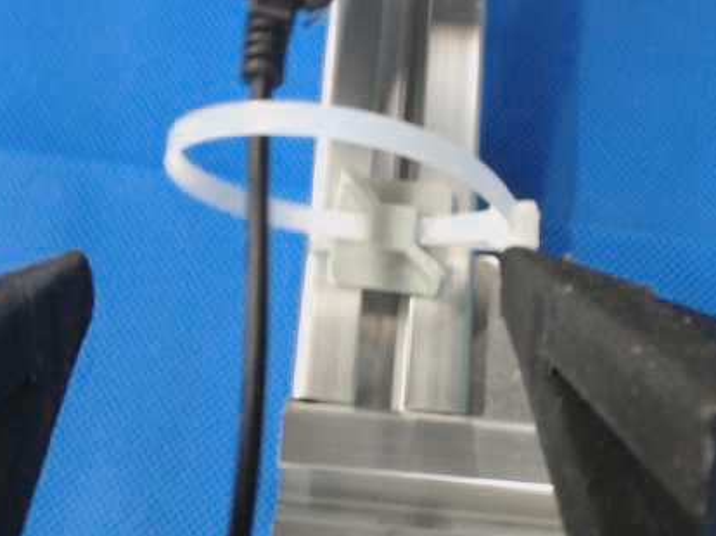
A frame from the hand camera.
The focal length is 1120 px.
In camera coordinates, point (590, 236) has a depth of 23 centimeters.
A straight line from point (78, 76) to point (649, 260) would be 12 centimeters long.
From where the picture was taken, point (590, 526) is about 13 centimeters away.
